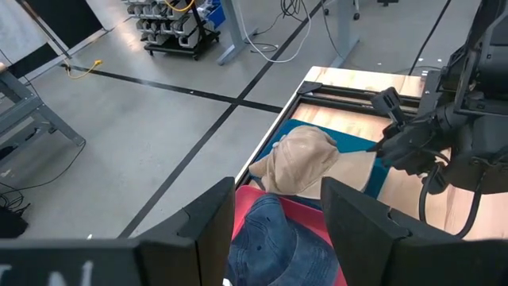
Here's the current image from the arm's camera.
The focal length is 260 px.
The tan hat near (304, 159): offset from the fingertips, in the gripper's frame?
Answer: 75mm to the right, then 126mm down, then 331mm forward.
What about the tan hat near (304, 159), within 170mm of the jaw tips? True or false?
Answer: False.
